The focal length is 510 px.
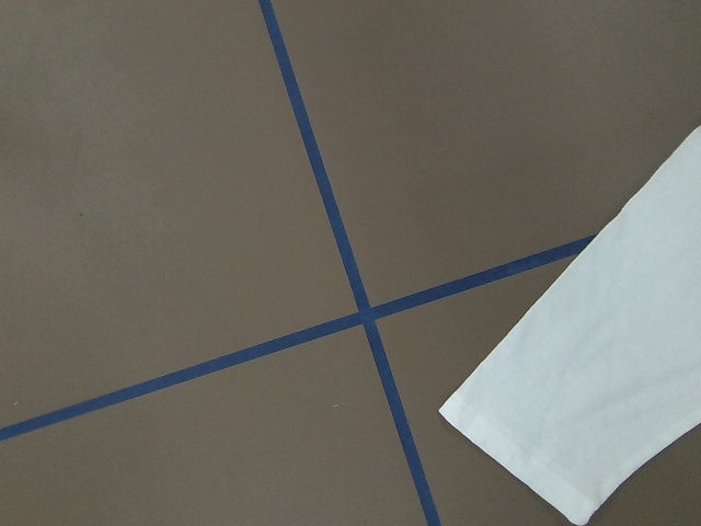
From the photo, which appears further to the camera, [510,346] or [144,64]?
[144,64]

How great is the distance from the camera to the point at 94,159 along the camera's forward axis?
17.20 inches

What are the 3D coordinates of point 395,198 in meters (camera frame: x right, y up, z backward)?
(0.036, 0.054, -0.406)

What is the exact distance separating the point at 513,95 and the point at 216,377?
32.6 cm

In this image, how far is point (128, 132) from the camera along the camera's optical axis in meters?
0.435

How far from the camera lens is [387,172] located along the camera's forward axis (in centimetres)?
40.9

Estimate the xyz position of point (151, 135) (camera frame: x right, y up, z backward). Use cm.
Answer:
(-16.9, 11.1, -43.3)

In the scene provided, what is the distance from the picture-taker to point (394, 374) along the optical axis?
0.397 meters

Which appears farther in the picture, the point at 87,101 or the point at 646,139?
the point at 87,101

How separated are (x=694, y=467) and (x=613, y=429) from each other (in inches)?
2.46

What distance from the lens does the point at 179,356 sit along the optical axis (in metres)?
0.417

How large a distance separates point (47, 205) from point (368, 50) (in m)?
0.303

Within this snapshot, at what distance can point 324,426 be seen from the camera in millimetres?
400

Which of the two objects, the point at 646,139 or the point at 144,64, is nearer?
the point at 646,139

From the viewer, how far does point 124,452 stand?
416mm

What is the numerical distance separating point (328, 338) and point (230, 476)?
0.135 meters

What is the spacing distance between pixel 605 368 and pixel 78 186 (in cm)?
45.1

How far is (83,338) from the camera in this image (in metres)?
0.427

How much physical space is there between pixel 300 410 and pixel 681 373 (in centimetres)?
28.7

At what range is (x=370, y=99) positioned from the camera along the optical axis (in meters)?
0.414

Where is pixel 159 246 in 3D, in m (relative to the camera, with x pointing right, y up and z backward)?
(-0.160, 0.017, -0.425)
